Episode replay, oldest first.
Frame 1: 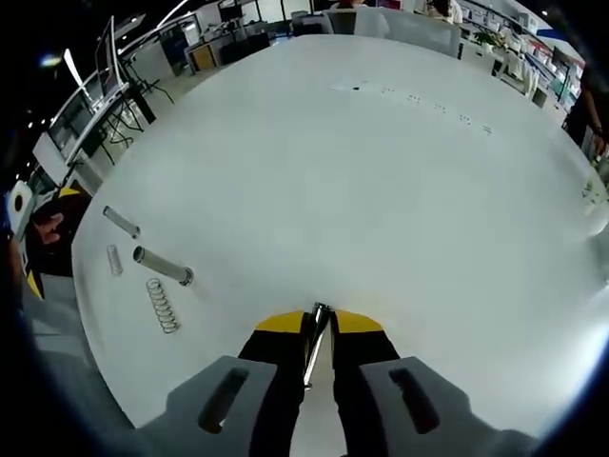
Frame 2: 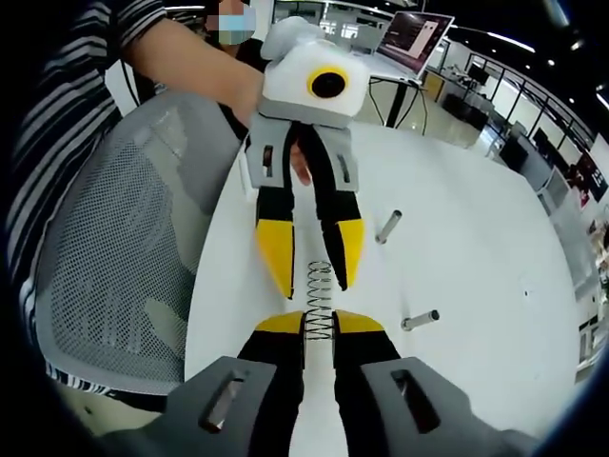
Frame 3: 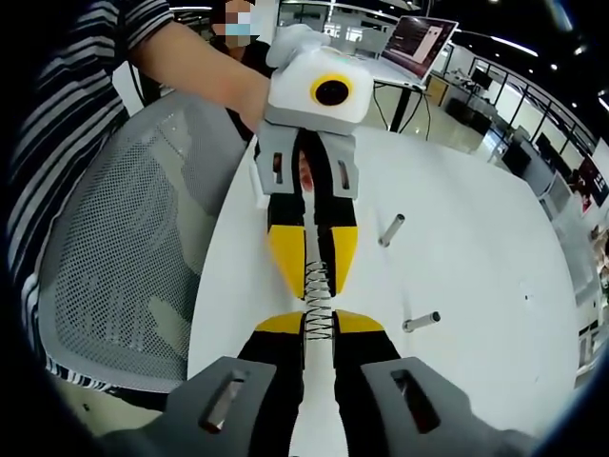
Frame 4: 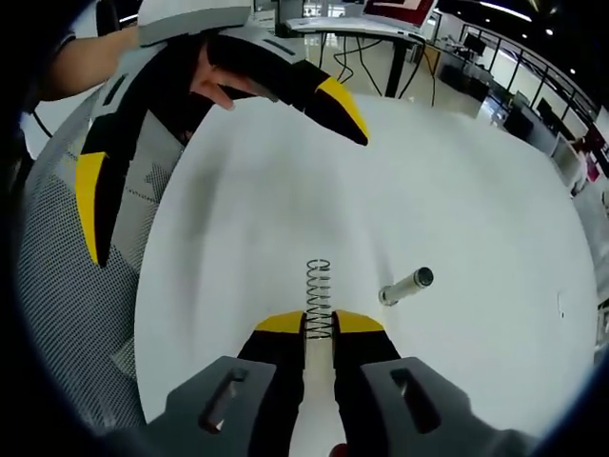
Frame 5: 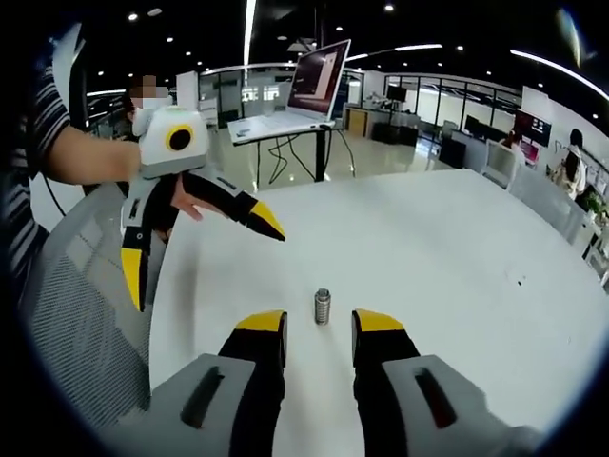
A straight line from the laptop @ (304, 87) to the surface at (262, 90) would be 521.6cm long.
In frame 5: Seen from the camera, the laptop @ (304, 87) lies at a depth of 55.2cm.
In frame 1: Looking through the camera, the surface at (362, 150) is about 18.7cm away.
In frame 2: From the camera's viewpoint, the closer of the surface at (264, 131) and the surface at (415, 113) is the surface at (264, 131).
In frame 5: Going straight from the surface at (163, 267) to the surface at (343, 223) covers 33.7cm.
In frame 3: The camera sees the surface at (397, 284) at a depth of 23.1cm.
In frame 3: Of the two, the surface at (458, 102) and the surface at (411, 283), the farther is the surface at (458, 102).
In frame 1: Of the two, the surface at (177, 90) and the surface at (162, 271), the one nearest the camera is the surface at (162, 271).
